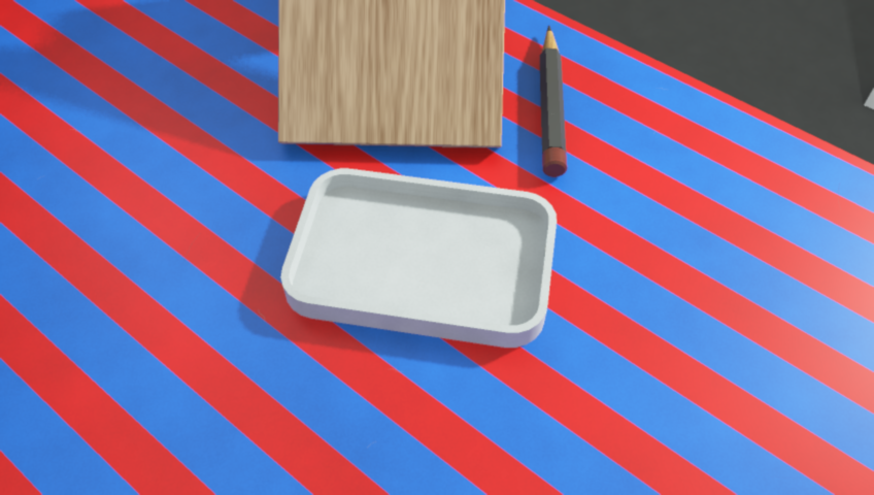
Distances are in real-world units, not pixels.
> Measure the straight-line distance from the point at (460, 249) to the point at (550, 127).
7.5 centimetres
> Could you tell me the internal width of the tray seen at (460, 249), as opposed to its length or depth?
6.2 centimetres
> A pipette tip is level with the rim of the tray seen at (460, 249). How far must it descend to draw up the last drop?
0.8 centimetres
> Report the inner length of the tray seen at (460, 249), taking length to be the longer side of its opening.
9.7 centimetres
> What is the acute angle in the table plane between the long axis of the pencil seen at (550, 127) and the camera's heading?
3 degrees
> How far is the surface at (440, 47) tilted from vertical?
49 degrees
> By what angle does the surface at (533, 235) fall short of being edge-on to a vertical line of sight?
90 degrees
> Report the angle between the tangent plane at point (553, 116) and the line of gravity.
89 degrees
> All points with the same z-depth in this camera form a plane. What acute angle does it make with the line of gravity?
54 degrees
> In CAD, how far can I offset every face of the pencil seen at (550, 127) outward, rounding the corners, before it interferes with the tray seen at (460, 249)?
1.9 centimetres
